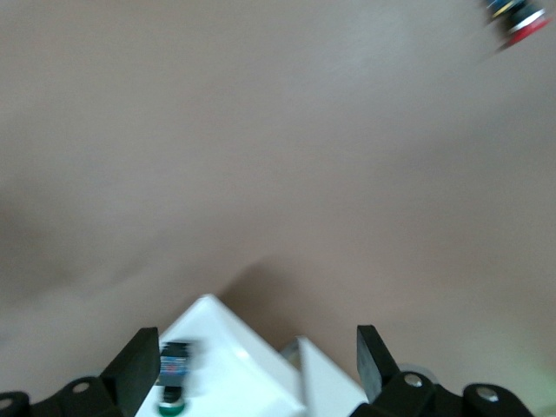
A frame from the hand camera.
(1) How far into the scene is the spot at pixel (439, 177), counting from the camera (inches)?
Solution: 17.6 in
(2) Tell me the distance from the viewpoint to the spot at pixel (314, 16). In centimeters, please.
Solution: 40.7 cm
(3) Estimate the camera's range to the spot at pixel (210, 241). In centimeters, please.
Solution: 46.3 cm
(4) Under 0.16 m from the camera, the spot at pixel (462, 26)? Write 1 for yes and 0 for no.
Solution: 0
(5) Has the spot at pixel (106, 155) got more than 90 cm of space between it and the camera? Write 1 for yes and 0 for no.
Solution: 0
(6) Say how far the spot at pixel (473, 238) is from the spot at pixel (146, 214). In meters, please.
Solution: 0.451 m
